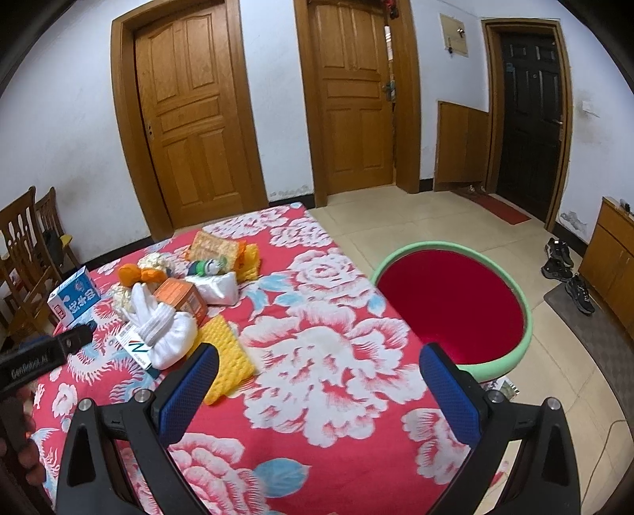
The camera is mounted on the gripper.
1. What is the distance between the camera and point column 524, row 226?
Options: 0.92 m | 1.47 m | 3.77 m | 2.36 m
1.47 m
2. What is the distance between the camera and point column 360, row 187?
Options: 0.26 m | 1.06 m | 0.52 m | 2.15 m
2.15 m
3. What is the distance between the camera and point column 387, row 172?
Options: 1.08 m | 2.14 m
2.14 m
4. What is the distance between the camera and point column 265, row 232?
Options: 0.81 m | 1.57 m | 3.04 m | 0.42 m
0.42 m
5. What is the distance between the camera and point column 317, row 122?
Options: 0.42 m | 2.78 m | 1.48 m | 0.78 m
1.48 m
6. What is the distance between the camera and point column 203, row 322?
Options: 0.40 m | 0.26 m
0.26 m
